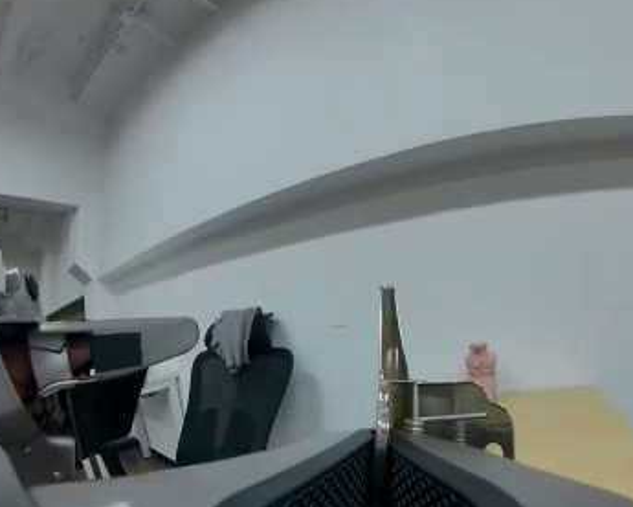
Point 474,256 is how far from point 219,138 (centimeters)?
Around 124.7 cm, point to point.
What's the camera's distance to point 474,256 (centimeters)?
About 77.7 cm.
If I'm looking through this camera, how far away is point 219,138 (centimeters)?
I'd say 134.3 cm.
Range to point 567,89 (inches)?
Approximately 21.3 in.
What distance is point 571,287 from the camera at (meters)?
The depth is 0.592 m.
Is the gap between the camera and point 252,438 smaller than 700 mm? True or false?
false
